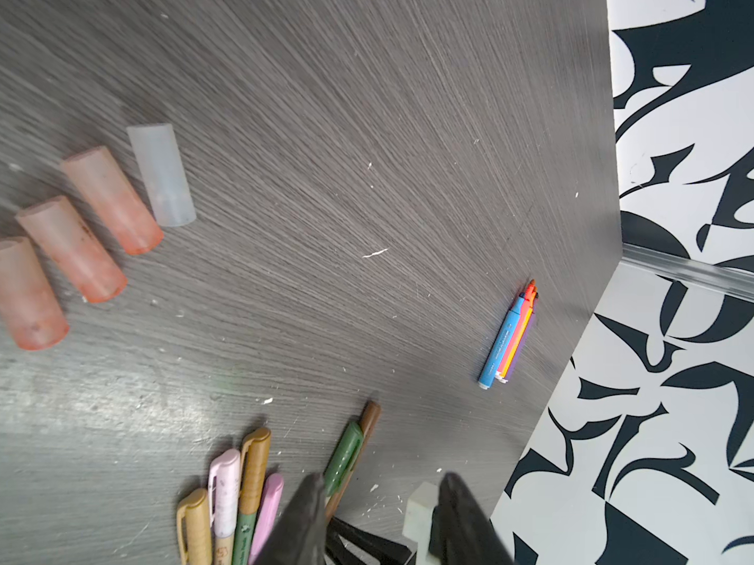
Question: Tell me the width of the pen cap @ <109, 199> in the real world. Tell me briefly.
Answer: Close to 16 millimetres.

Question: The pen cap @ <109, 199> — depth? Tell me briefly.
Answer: Approximately 130 millimetres.

